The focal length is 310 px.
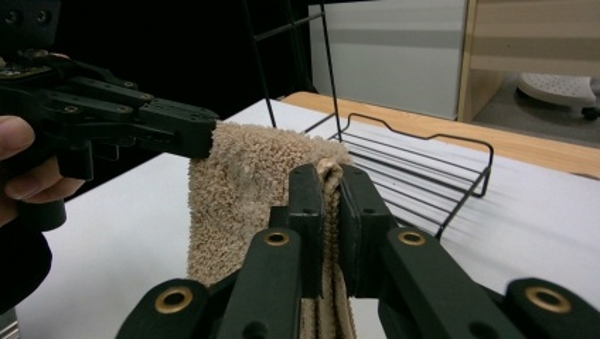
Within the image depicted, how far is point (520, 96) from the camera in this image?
5.424 ft

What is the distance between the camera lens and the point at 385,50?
4.994ft

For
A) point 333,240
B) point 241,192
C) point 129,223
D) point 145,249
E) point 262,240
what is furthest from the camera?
point 129,223

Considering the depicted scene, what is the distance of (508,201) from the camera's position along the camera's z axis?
32.2 centimetres

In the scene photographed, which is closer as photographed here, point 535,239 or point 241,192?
point 241,192

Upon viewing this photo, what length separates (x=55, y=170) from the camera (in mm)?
180

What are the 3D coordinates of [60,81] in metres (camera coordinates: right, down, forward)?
(-0.139, -0.051, 0.177)

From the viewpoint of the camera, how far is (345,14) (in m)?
1.580

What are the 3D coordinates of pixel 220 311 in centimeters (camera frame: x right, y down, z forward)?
(-1.6, 2.9, 6.2)

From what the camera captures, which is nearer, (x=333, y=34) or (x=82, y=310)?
(x=82, y=310)

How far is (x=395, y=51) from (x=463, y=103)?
0.405 m

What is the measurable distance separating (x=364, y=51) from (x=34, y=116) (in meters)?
1.652

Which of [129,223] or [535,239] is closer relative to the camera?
[535,239]

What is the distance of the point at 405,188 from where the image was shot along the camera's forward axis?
0.369 meters

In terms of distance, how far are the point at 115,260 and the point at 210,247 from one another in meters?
0.264

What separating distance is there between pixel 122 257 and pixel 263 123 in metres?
0.334

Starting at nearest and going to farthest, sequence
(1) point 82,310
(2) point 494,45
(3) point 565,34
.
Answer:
(1) point 82,310 → (3) point 565,34 → (2) point 494,45

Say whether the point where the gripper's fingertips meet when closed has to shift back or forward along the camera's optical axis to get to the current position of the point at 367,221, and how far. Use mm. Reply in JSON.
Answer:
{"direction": "back", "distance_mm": 38}

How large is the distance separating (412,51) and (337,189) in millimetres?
1533

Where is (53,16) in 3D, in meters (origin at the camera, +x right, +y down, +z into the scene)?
(-0.142, -0.088, 0.176)

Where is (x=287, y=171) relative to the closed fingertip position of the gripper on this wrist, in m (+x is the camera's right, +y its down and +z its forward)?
(-0.014, -0.005, 0.024)

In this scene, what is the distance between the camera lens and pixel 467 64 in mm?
1321

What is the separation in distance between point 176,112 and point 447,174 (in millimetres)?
326

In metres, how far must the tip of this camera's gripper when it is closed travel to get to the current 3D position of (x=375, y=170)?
0.312

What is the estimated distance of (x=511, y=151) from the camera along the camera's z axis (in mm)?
413

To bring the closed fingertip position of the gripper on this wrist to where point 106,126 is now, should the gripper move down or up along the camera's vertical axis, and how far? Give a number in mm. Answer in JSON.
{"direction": "up", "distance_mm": 28}

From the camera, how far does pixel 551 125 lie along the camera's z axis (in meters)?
1.397
